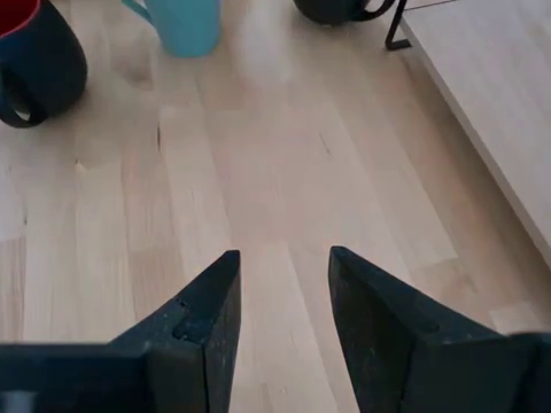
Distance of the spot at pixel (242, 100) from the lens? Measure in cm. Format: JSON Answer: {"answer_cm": 40.8}
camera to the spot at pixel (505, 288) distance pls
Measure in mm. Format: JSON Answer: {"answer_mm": 322}
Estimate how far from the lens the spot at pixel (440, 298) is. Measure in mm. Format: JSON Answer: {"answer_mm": 317}
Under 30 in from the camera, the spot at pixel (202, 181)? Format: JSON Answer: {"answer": true}
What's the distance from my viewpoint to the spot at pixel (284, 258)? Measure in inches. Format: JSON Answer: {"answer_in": 13.0}
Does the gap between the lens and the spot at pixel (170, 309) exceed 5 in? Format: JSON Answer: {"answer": false}
